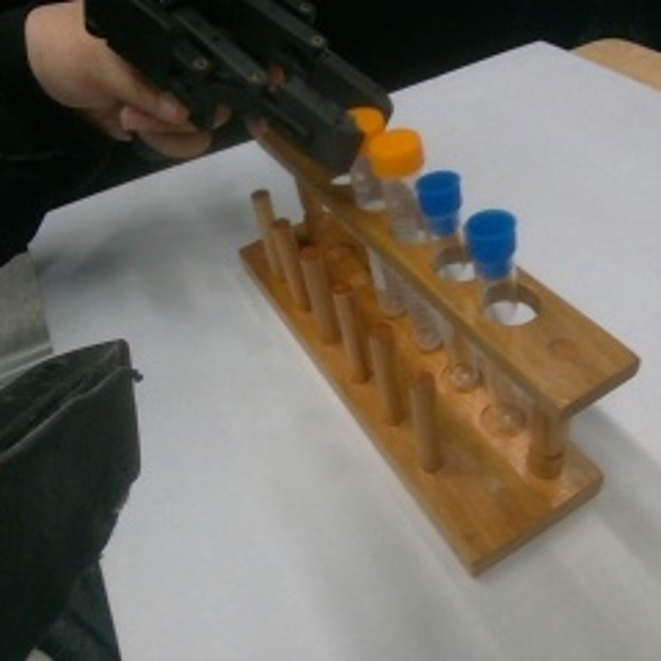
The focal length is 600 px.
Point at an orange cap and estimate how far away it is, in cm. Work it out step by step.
Position in the image: (397, 144)
Edges: (367, 154), (422, 154)
Apparent span = 422 − 367 = 55 px
True span ≈ 2.1 cm
Distance from the camera = focal length × true span / apparent span = 600 × 2.1 / 55 = 22.9 cm
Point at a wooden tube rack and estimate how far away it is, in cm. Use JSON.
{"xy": [497, 483], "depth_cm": 24.5}
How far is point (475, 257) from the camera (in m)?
0.198
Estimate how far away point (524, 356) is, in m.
0.200
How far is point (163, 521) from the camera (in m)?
0.267
